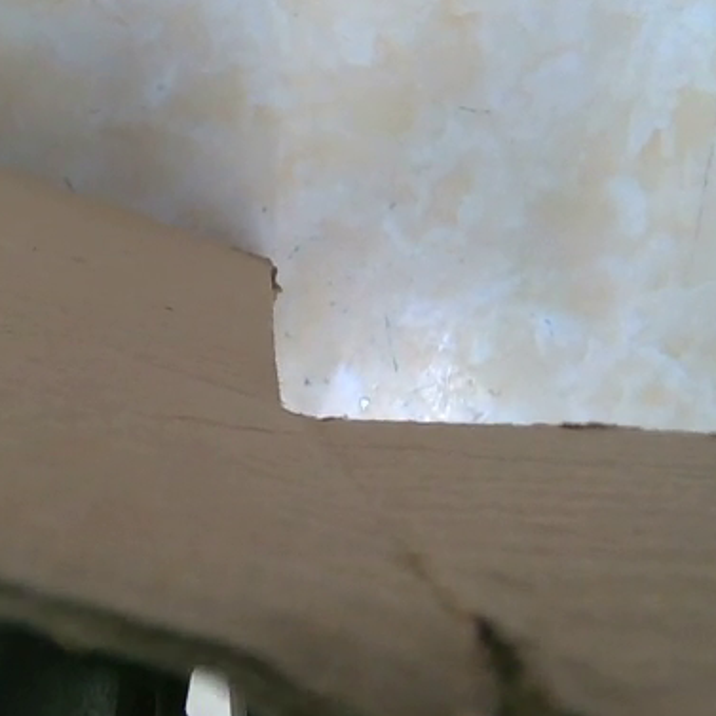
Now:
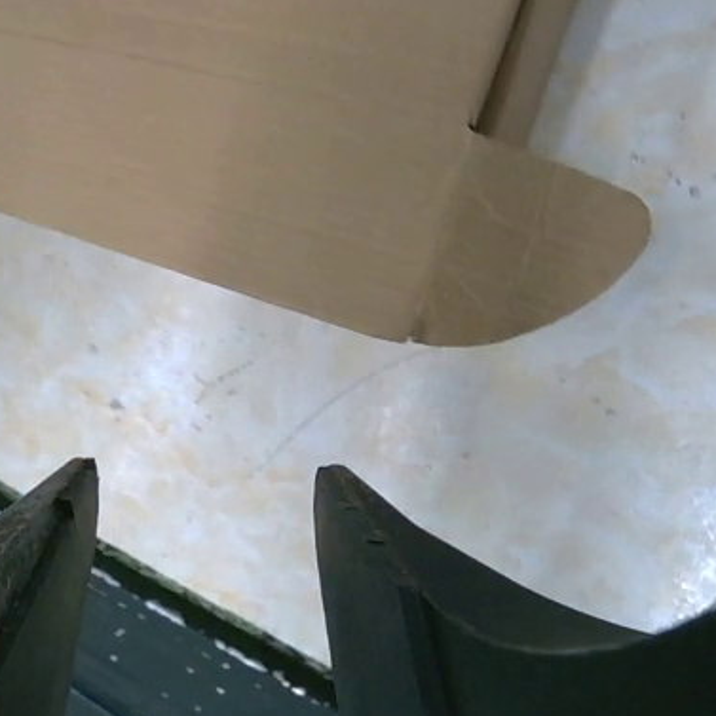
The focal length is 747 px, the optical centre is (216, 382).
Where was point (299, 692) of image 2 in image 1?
out of view
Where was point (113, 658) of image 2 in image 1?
out of view
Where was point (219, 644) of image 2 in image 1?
out of view
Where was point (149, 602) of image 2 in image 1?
out of view
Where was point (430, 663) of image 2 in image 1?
on the gripper
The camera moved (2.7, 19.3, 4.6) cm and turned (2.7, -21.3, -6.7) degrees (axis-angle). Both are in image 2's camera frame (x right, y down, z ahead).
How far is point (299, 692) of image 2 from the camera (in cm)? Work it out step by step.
In image 1: out of view, so can't triangulate
Depth by eye ≈ 31.2 cm
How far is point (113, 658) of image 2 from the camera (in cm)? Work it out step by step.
In image 1: out of view, so can't triangulate
Depth by eye ≈ 35.4 cm
